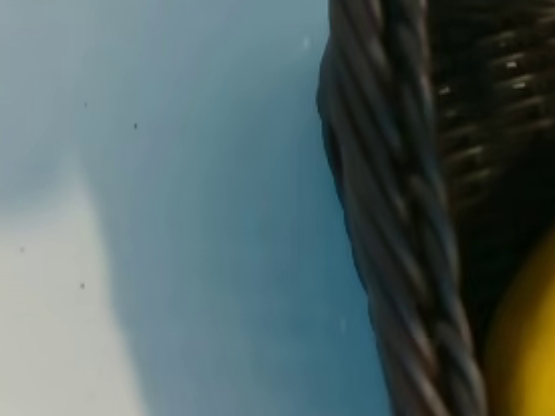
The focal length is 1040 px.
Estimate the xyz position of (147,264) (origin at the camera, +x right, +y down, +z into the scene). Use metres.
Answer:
(-0.017, 0.007, 0.139)

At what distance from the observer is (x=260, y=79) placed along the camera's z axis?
14.4 cm

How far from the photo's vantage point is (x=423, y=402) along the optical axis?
0.106m

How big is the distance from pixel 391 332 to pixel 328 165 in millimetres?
43

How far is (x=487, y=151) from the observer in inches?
5.61

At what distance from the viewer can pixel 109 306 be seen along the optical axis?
0.452ft

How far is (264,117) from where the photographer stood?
14.4 centimetres

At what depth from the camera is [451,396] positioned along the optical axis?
106 millimetres

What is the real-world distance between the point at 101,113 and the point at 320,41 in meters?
0.032

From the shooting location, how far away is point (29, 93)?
13.7 centimetres

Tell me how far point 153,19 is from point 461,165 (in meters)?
0.046

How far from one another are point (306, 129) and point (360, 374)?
3.5 centimetres

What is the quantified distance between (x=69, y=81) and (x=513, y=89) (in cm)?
6.0

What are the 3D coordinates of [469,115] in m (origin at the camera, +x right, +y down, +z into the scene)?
(0.027, -0.013, 0.142)

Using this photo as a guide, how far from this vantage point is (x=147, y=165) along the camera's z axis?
140 millimetres

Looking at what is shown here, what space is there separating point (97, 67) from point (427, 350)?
6.0cm

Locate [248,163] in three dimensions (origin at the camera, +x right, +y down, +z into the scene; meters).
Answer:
(-0.004, -0.006, 0.143)

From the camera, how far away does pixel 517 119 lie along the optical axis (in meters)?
0.143
